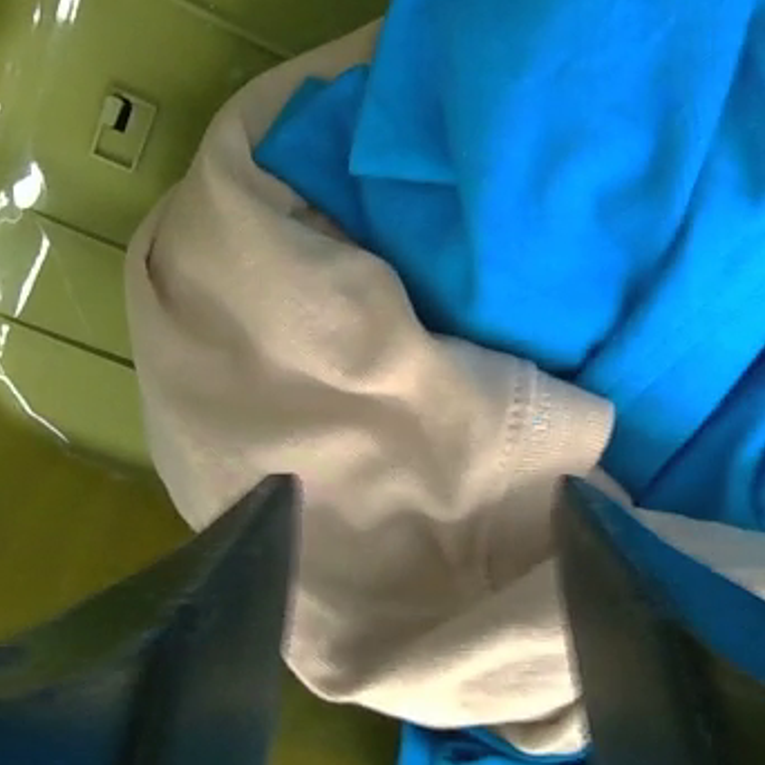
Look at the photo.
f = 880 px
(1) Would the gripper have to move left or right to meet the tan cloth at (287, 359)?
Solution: left
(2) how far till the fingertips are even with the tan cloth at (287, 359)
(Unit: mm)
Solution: 34
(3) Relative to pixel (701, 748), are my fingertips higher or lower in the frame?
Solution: higher
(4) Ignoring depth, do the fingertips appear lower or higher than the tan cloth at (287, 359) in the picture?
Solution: lower
